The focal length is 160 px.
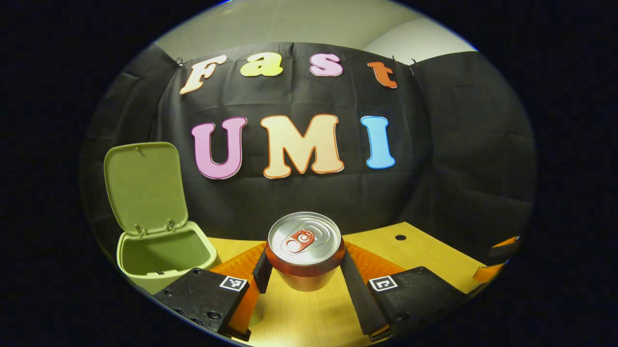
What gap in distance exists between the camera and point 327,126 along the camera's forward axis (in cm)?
61.9

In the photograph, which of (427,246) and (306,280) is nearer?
(306,280)

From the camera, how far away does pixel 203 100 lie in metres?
0.534

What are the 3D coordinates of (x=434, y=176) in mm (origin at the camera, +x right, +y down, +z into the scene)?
(667, 7, 607)

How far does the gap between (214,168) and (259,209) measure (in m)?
0.285

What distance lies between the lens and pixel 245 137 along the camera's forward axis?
580 millimetres

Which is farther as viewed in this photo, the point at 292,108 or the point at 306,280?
the point at 292,108

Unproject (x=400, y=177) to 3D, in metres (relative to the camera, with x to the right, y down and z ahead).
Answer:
(0.440, 0.012, 0.636)

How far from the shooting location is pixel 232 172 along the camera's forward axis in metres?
0.582

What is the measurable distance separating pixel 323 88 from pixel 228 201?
2.403 ft

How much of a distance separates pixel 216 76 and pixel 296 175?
76.1 centimetres

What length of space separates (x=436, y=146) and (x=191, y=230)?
1.043 metres

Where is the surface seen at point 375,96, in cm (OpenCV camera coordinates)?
(34.5, -46.0, 63.6)

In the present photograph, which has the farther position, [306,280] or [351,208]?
[351,208]

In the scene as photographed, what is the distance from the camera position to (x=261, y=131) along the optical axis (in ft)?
1.928

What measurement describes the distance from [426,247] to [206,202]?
96.8cm

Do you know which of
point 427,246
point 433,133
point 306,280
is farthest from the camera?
point 433,133

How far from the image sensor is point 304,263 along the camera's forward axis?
0.091 m

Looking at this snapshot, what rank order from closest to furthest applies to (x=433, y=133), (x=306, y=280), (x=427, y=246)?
(x=306, y=280) → (x=427, y=246) → (x=433, y=133)

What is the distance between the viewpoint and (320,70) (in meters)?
0.614

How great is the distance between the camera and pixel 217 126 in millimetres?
555

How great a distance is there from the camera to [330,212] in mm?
652

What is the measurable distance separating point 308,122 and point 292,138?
11.0 centimetres
